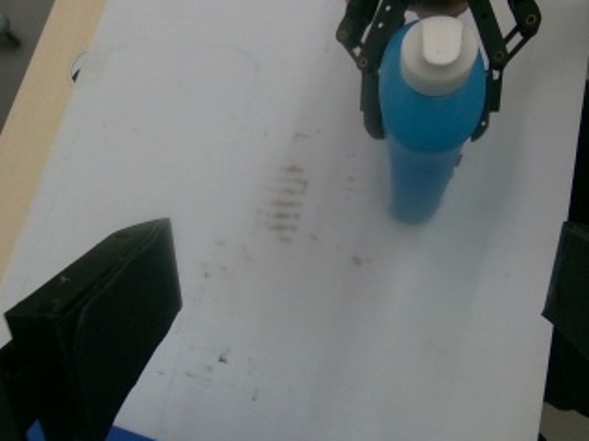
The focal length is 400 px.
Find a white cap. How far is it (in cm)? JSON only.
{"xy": [440, 50], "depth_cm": 16.3}
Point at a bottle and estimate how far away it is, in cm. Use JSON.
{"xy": [434, 76], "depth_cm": 17.2}
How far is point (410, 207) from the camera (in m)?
0.319
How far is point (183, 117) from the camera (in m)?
0.403
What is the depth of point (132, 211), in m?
0.389
